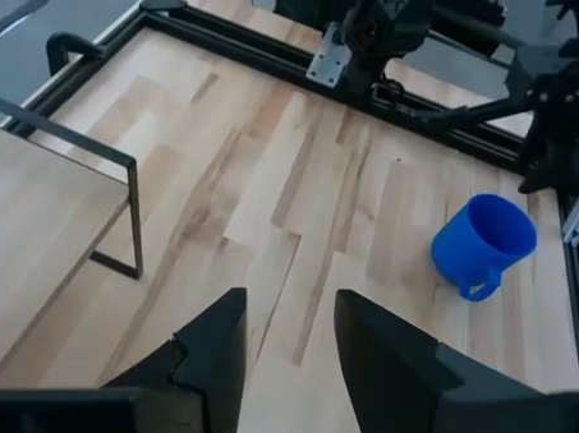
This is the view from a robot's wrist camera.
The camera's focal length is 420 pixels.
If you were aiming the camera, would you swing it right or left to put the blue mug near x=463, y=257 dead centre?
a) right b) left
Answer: a
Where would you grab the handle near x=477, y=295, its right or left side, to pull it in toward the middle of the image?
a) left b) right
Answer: a
